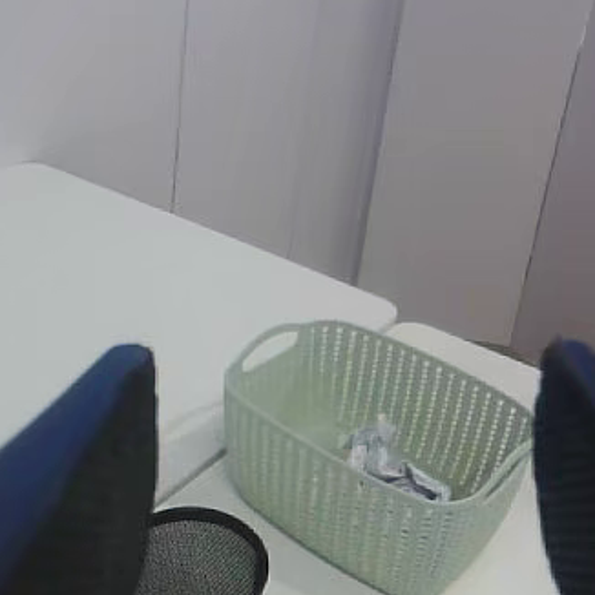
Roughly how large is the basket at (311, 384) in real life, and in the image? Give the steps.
Actual size ≈ 21.8 cm
Opposite edges: (227, 384), (500, 520)
Size in the image = √((500 − 227)² + (520 − 384)²) = 305 px
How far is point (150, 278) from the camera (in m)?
1.029
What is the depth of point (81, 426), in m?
0.094
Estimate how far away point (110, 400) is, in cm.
9.9
